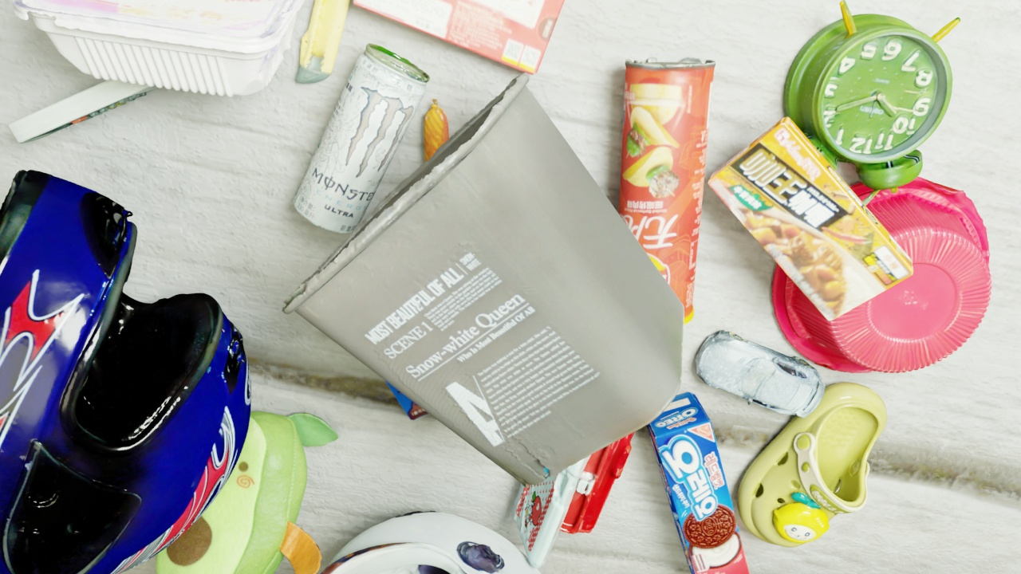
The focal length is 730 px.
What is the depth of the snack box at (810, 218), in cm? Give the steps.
Edge pixels: (746, 148), (875, 297)
True span parallel to the image plane ≈ 15.6 cm
Apparent span = √((875 - 746)² + (297 - 148)²) = 197 px
Distance = focal length · true span / apparent span = 730 · 15.6 / 197 = 57.8 cm
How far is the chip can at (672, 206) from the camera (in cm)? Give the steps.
Edge pixels: (709, 61), (687, 322)
True span parallel to the image plane ≈ 21.5 cm
Apparent span = √((709 - 687)² + (322 - 61)²) = 262 px
Distance = focal length · true span / apparent span = 730 · 21.5 / 262 = 59.9 cm
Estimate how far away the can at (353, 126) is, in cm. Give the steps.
Edge pixels: (400, 57), (317, 226)
True span parallel to the image plane ≈ 15.3 cm
Apparent span = √((400 - 317)² + (226 - 57)²) = 188 px
Distance = focal length · true span / apparent span = 730 · 15.3 / 188 = 59.4 cm
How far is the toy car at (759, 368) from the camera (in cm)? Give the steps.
Edge pixels: (697, 351), (822, 398)
True span parallel to the image plane ≈ 12.5 cm
Apparent span = √((822 - 697)² + (398 - 351)²) = 134 px
Distance = focal length · true span / apparent span = 730 · 12.5 / 134 = 68.1 cm
